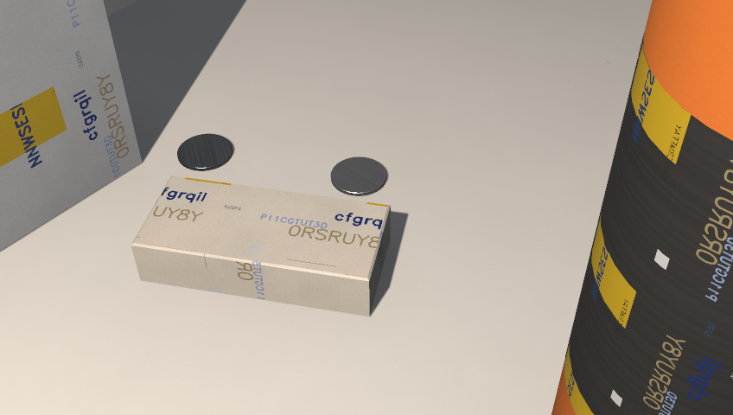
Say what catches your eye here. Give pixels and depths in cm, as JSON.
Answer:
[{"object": "coin", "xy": [205, 152], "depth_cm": 38.9}]

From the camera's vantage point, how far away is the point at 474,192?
0.37m

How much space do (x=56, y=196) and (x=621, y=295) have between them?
9.71 inches

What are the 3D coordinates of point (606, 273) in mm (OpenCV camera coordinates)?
(58, 16, 207)

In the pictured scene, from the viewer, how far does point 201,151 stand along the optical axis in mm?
390

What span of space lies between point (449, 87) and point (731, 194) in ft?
0.91

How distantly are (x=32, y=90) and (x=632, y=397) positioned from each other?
0.792 ft

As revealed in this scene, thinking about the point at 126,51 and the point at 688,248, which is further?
the point at 126,51

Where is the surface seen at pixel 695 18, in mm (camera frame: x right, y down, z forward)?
(59, -34, 153)

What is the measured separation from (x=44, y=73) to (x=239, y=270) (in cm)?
10.7

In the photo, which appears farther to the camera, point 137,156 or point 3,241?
point 137,156

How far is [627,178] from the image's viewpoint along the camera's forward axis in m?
0.19

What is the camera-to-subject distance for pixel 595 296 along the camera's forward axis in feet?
0.71

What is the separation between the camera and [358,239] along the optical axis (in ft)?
1.05

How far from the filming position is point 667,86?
166 millimetres

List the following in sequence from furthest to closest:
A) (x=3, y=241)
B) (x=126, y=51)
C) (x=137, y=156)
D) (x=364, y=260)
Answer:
(x=126, y=51), (x=137, y=156), (x=3, y=241), (x=364, y=260)

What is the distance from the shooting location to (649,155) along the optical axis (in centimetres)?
17.7

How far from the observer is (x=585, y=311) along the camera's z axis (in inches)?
8.87
